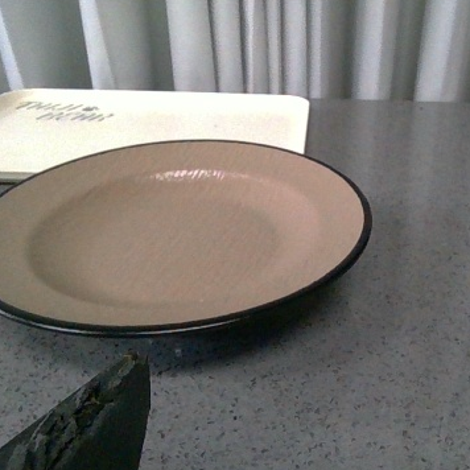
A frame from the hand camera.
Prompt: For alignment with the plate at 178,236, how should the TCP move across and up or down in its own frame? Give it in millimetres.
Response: Left 92 mm / down 91 mm

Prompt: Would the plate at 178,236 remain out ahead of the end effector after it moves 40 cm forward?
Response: No

